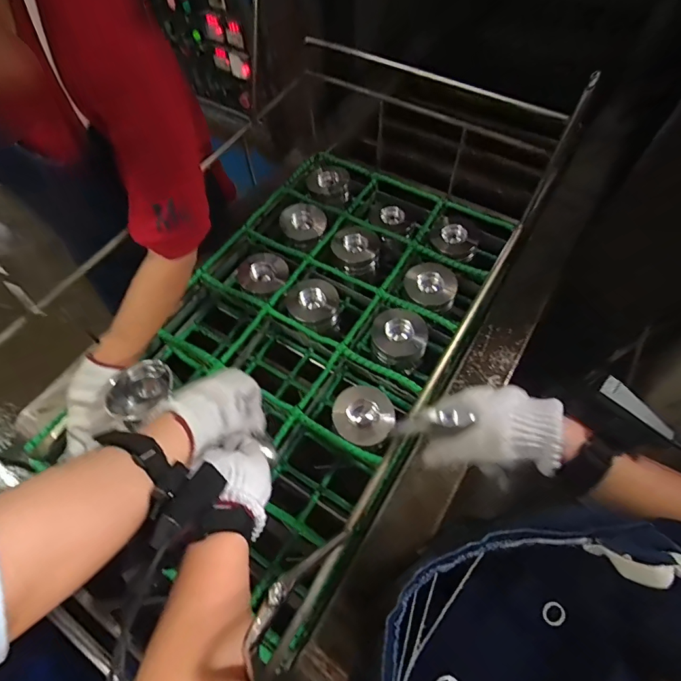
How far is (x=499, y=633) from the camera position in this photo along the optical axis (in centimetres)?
22.6

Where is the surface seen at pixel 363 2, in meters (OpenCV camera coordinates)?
(0.058, -0.861, 1.070)

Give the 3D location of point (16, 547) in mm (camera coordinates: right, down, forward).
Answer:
(-192, 123, 249)

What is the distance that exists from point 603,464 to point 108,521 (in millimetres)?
391

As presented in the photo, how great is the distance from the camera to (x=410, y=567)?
0.566 metres

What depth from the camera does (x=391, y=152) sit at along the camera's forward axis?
1.123 meters

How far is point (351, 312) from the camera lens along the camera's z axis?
836 mm

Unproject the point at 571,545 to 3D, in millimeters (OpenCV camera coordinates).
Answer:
(138, 123, 251)

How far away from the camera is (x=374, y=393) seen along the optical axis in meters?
0.660

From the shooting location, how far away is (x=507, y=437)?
375 mm

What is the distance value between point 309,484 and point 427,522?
7.63 inches

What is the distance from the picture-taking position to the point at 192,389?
0.445m

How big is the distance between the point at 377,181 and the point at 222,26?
0.543 meters

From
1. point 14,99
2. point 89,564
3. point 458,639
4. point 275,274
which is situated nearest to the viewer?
point 458,639

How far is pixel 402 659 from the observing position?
0.735 ft

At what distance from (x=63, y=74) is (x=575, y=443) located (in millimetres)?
647

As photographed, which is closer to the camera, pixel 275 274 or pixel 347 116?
pixel 275 274

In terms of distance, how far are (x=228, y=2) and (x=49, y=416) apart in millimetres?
945

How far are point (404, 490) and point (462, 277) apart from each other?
405mm

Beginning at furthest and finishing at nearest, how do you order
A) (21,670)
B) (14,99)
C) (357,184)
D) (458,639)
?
(357,184), (14,99), (21,670), (458,639)

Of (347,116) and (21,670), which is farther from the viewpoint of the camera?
(347,116)

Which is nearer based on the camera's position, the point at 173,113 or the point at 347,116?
the point at 173,113

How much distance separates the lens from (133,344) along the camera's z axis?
0.606 m
